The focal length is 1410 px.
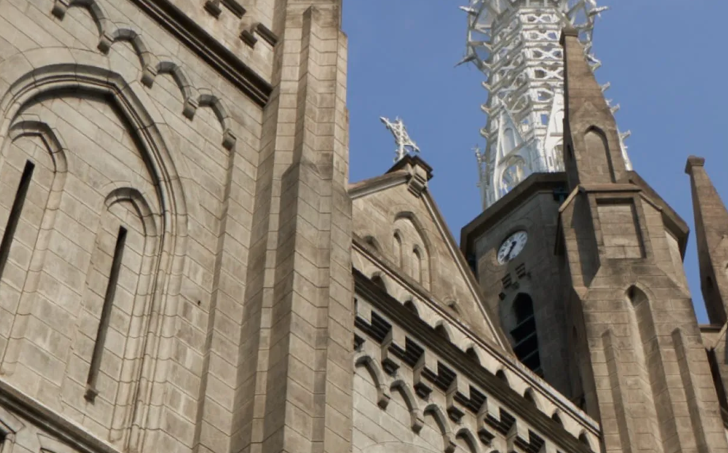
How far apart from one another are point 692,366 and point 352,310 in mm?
8325

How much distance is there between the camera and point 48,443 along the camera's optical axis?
39.9ft

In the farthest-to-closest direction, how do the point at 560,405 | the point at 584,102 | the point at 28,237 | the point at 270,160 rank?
1. the point at 584,102
2. the point at 560,405
3. the point at 270,160
4. the point at 28,237

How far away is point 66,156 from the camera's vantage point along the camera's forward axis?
14564 millimetres

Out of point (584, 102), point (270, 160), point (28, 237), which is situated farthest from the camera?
point (584, 102)

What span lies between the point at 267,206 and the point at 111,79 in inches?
88.0

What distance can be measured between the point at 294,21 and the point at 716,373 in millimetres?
13074

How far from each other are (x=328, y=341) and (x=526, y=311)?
15.7m

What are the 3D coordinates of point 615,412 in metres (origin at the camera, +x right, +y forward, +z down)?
(3.79, 21.23, 2.81)

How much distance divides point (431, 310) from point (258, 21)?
15.2ft

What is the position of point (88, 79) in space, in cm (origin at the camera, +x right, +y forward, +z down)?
(-298, 1527, -159)

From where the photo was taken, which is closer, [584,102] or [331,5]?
[331,5]

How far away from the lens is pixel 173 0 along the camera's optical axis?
55.9 feet

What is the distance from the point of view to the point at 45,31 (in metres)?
15.1

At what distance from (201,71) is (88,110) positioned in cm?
220

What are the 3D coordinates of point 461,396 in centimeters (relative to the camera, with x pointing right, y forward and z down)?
(130, 1876, 226)

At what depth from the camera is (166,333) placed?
46.0 ft

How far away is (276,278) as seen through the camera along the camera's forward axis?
15.0m

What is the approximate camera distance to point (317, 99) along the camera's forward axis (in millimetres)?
17597

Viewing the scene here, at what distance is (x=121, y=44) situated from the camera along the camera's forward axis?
1605 cm

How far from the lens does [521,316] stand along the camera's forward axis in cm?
2960

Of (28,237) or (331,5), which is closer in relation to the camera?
(28,237)

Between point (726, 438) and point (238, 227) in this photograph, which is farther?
point (726, 438)
